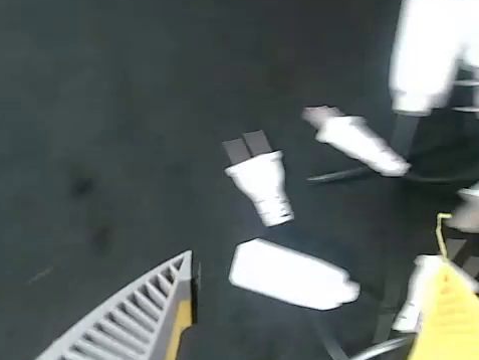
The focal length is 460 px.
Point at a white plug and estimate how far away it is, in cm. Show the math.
Pixel: (348, 134)
Edges: (304, 110), (409, 165)
Apparent span = √((409 - 304)² + (165 - 110)²) = 119 px
Actual span ≈ 6.4 cm
Distance from the camera = focal length · actual span / apparent span = 460 · 6.4 / 119 = 24.7 cm
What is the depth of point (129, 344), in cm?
9.2
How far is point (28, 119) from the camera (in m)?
0.308
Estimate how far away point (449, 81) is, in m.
0.238
